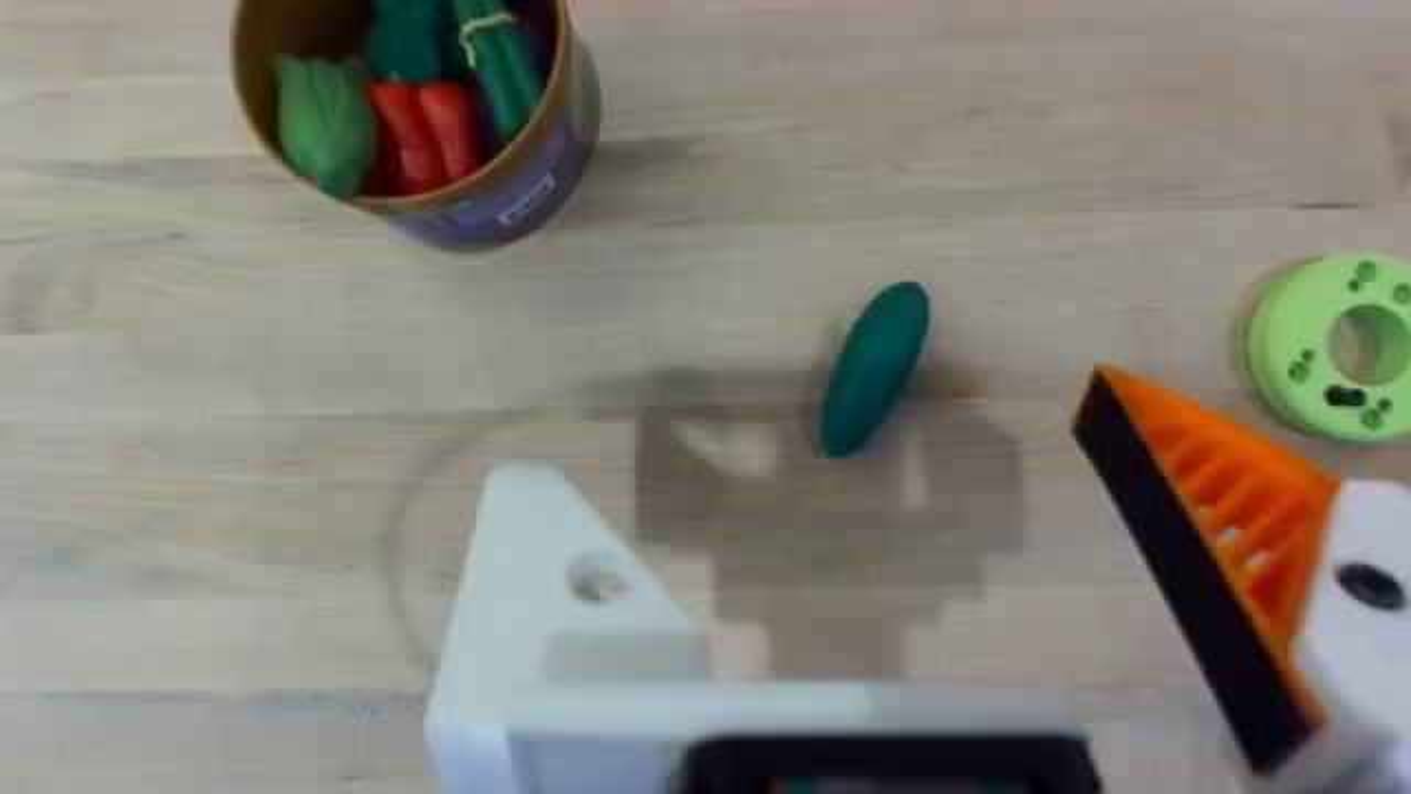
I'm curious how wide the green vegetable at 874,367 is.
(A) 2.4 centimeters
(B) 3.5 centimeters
B
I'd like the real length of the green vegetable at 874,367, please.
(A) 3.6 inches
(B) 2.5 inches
A
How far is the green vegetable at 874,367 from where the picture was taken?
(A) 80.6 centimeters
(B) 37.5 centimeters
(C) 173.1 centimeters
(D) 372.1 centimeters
B
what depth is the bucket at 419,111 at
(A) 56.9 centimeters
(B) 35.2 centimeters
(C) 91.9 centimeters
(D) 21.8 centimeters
B
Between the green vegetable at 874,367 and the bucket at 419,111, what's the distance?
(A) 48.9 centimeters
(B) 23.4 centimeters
B
